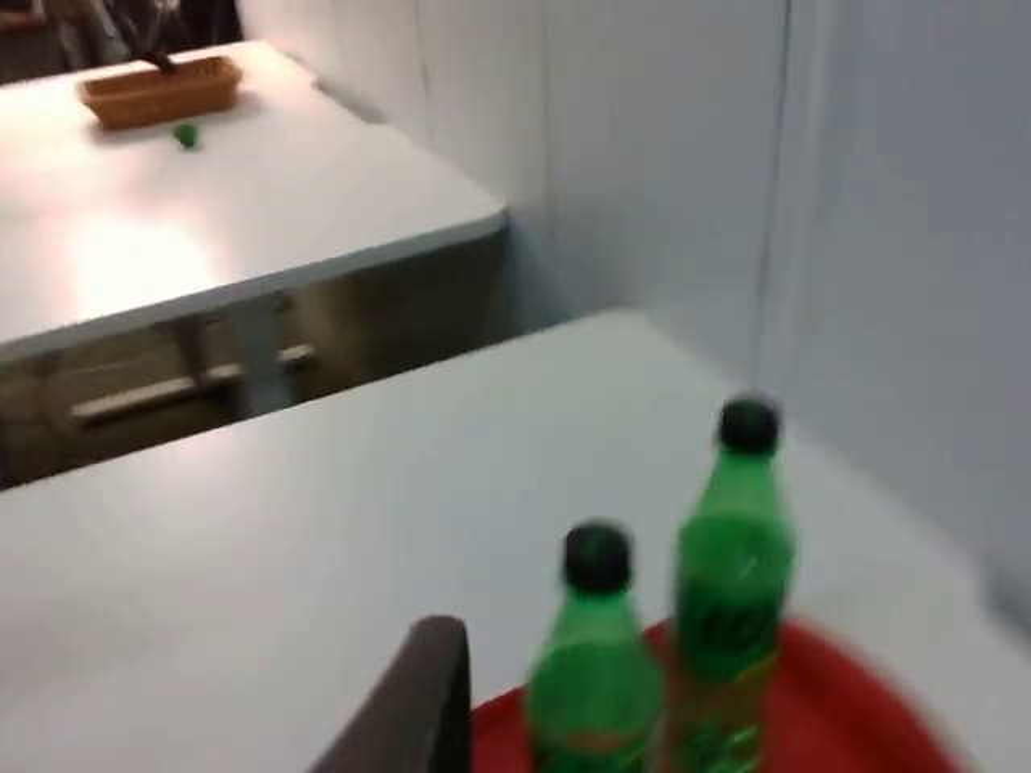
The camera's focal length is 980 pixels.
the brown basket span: 26.5 cm
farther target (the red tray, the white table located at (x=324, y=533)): the white table
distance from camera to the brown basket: 180.3 cm
